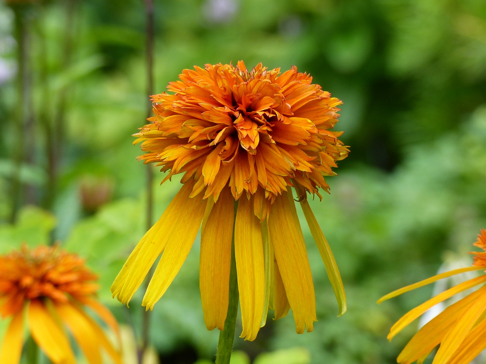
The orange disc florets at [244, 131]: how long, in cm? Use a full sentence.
From one end to the other, the orange disc florets at [244, 131] is roughly 5.6 cm.
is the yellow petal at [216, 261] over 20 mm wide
no
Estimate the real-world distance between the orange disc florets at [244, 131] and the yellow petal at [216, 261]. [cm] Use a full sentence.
The vector from the orange disc florets at [244, 131] to the yellow petal at [216, 261] has a length of 3.7 cm.
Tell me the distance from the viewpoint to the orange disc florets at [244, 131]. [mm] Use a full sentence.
In camera coordinates, the orange disc florets at [244, 131] has a depth of 222 mm.
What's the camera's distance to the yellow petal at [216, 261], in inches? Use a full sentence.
The z-distance from the camera to the yellow petal at [216, 261] is 8.6 in.
